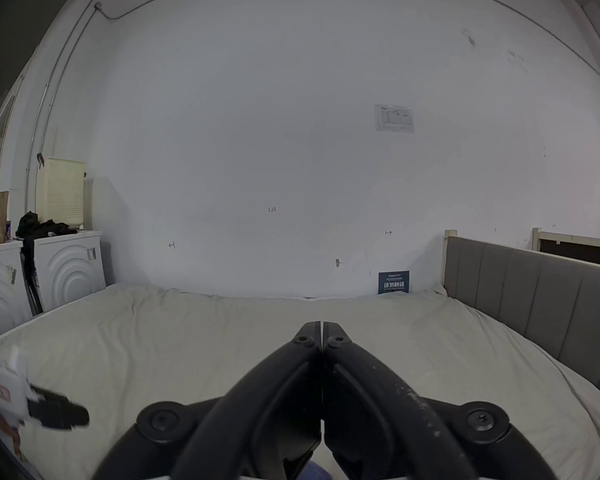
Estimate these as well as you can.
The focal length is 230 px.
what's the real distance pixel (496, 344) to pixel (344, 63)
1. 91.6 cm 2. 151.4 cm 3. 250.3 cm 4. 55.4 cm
2
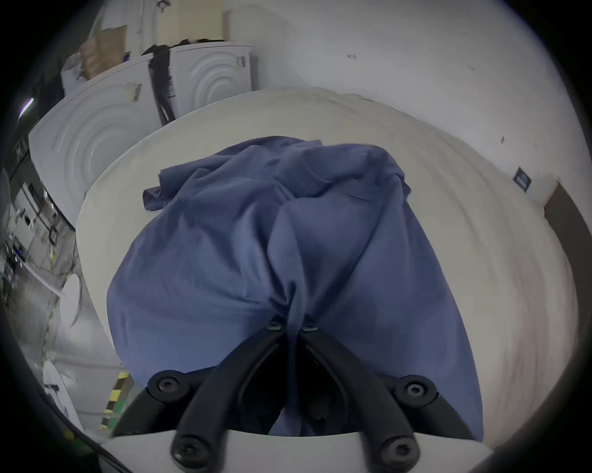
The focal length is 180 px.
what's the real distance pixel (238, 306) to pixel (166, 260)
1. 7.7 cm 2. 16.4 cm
1
